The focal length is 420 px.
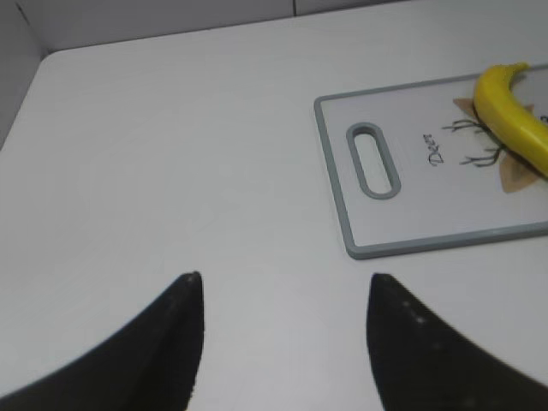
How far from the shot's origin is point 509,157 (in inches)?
16.92

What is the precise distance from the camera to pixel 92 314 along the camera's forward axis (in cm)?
37.7

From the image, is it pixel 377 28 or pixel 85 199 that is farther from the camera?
pixel 377 28

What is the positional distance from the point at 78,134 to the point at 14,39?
189 millimetres

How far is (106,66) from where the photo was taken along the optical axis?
62.0 centimetres

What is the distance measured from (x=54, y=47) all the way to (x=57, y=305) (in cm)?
44.9

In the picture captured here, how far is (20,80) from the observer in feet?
1.934

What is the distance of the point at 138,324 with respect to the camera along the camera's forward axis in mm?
88

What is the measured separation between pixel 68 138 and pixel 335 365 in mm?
417

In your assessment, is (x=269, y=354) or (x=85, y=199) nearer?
(x=269, y=354)

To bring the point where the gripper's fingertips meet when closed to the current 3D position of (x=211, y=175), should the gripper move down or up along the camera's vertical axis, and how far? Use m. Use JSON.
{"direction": "up", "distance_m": 0.052}

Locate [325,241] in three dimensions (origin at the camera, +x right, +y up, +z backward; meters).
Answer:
(0.047, -0.046, -0.398)

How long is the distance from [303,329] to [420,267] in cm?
11.8

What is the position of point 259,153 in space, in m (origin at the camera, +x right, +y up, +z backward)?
(-0.020, 0.044, -0.477)

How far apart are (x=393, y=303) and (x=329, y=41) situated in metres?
0.559

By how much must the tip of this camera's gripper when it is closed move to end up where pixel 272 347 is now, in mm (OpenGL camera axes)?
(-5, -93, -222)

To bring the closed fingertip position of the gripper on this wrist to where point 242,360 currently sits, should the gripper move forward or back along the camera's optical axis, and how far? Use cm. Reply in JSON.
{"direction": "forward", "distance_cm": 21.9}

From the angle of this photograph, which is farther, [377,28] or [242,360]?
[377,28]

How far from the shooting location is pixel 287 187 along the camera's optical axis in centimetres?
44.3

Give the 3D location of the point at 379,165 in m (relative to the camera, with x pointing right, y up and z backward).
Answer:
(0.110, 0.029, -0.447)

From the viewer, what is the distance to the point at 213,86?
564mm

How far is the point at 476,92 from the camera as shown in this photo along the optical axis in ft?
1.537

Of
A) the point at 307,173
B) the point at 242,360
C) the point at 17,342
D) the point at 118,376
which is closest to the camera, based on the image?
the point at 118,376

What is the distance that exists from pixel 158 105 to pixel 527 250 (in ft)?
1.460

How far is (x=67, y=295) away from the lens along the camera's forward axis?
1.283ft

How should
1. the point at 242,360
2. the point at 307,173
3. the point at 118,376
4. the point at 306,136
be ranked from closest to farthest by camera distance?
the point at 118,376 < the point at 242,360 < the point at 307,173 < the point at 306,136

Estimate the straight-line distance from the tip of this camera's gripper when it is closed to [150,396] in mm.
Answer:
51
